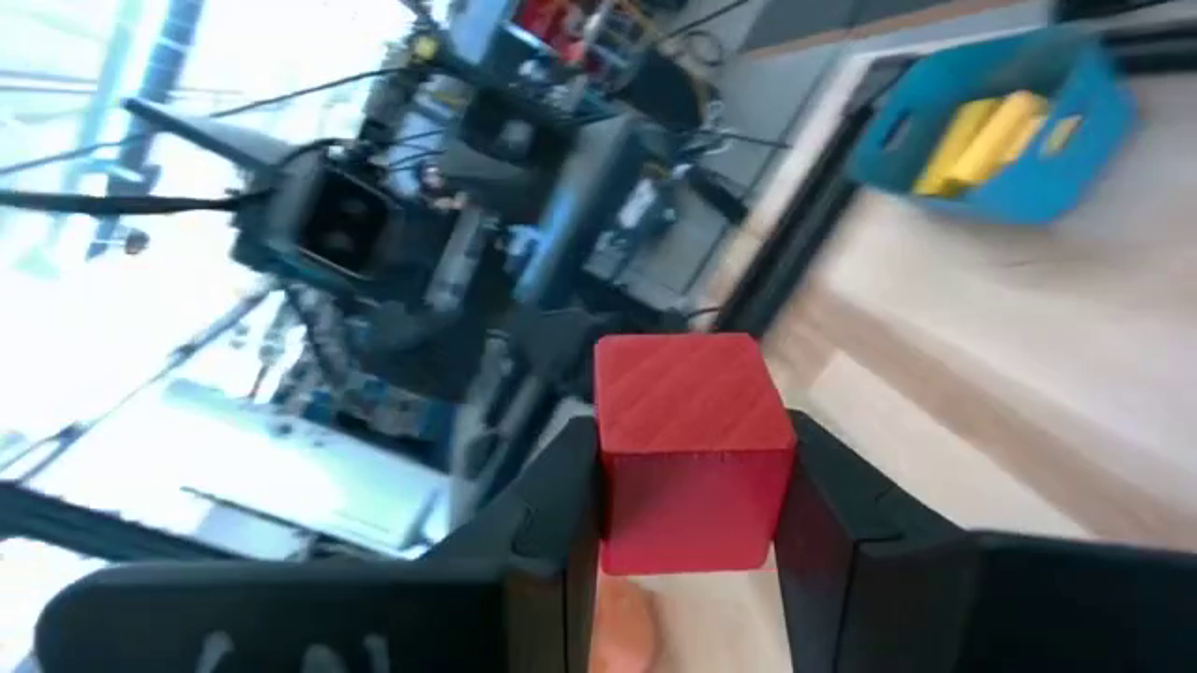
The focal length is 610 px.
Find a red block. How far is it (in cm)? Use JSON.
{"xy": [696, 430], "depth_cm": 8.9}
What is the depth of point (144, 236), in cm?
390.8
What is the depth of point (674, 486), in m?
0.09
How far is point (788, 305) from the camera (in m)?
0.58
